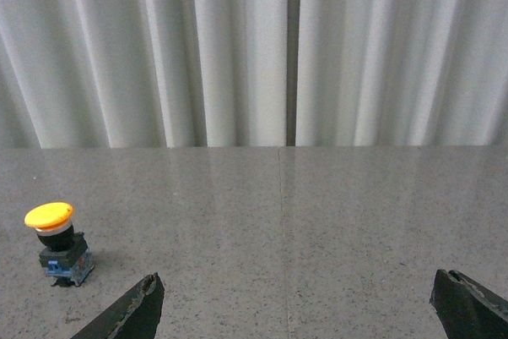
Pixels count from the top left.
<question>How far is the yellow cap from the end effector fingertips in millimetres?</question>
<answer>274</answer>
